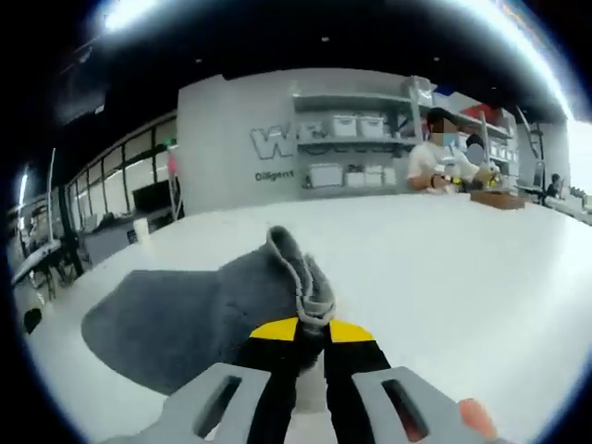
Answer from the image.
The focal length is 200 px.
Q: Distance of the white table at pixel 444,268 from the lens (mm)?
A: ~248 mm
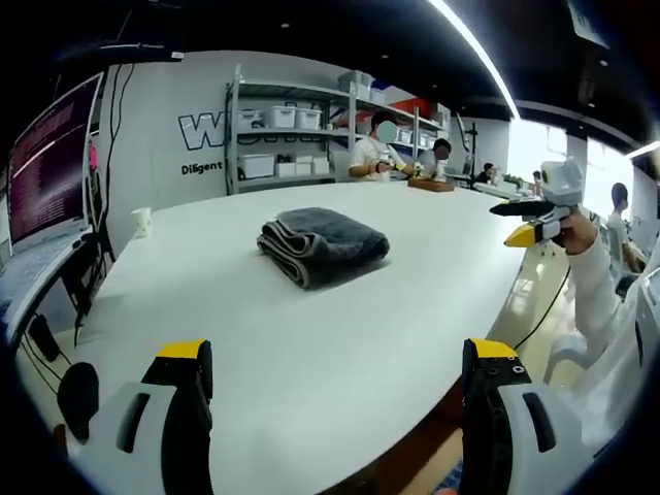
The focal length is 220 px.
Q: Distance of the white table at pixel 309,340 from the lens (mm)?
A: ~217 mm
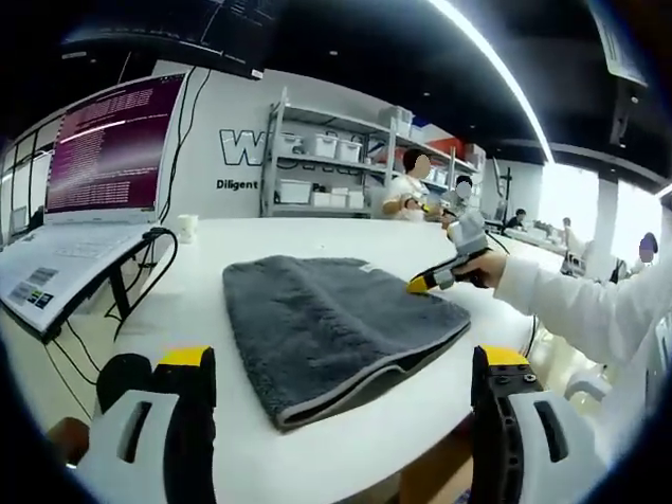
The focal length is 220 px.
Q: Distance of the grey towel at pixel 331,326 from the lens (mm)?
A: ~249 mm
